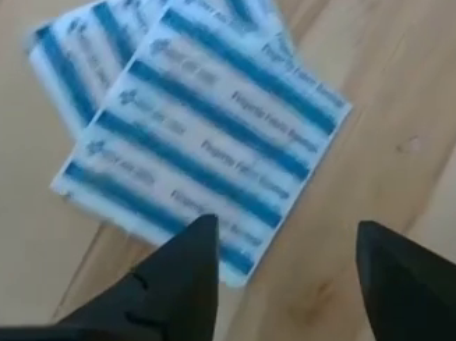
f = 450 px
<question>Would the gripper have to move left or right to meet the blue-striped packet at x=207, y=137?</question>
<answer>Easy: left.</answer>
<question>Is the blue-striped packet at x=207, y=137 beyond where the jaws end up after a 1 cm advance along their pointing direction? Answer yes or no.</question>
<answer>Yes</answer>
<question>What is the up/down distance the TCP must travel in the tool frame to align with the blue-striped packet at x=207, y=137?</question>
<answer>Offset is 1.8 cm up.</answer>
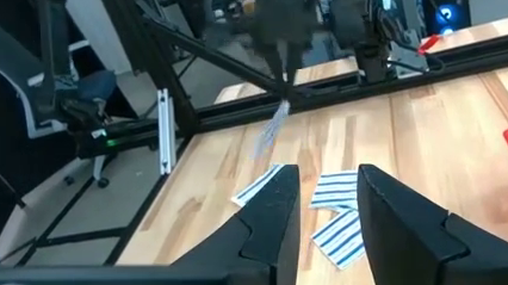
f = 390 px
<question>Would the gripper have to move left or right to meet the blue-striped packet at x=338, y=239?</question>
<answer>Easy: right.</answer>
<question>Is the striped packet at x=334, y=194 beyond where the jaws end up after a 20 cm advance along their pointing direction? Answer yes or no.</question>
<answer>Yes</answer>
<question>What is the up/down distance the TCP must travel in the tool frame to align with the striped packet at x=334, y=194?</question>
<answer>Offset is 20.4 cm down.</answer>
